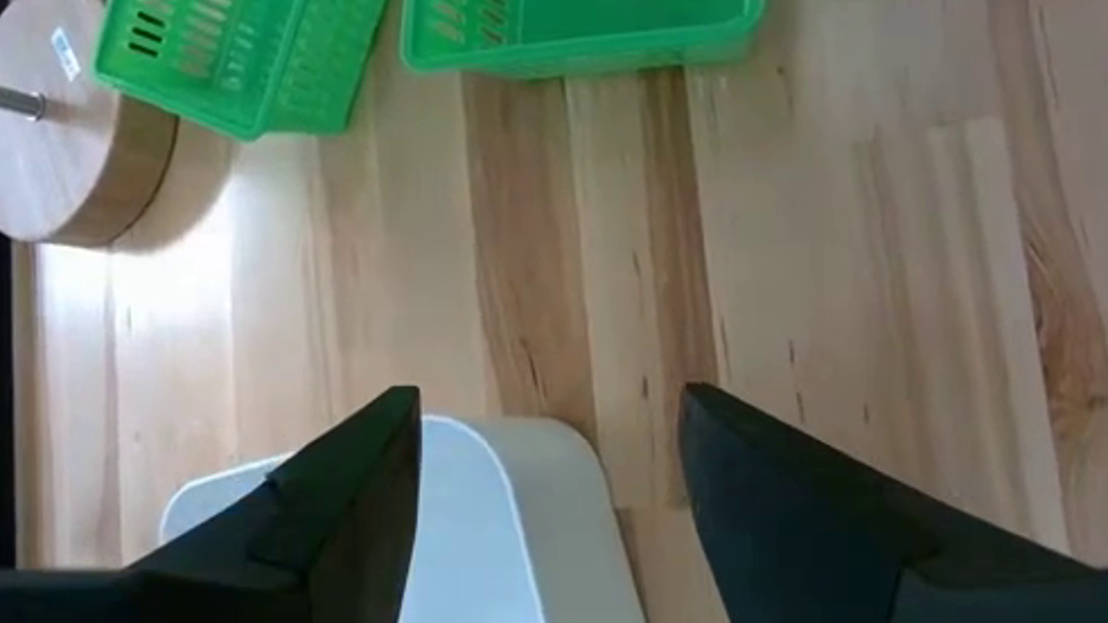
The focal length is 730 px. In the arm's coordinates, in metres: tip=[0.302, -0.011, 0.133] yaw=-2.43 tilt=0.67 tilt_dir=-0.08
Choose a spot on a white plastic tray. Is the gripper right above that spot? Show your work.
White plastic tray: at (524, 538)
Where the gripper would land: (747, 394)
Gap right in the image ≈ -0.044 m
Gap up in the image ≈ -0.036 m
Image right, in the arm's axes = (cos(yaw), sin(yaw)) = (cos(-2.43), sin(-2.43)) = (-0.757, -0.653)
Image up, in the arm's axes = (-sin(yaw), cos(yaw)) = (0.653, -0.757)
Move = gap right × image right + gap up × image up = -0.044 × (-0.757, -0.653) + (-0.036) × (0.653, -0.757) = (0.010, 0.056) m
New position = tip + move = (0.302, -0.011) + (0.010, 0.056) = (0.312, 0.045) m
Distance to move = √(0.010² + 0.056²) = 0.057 m
Lined up (within 0.02 m)? 0.057 ≥ 0.02, so no
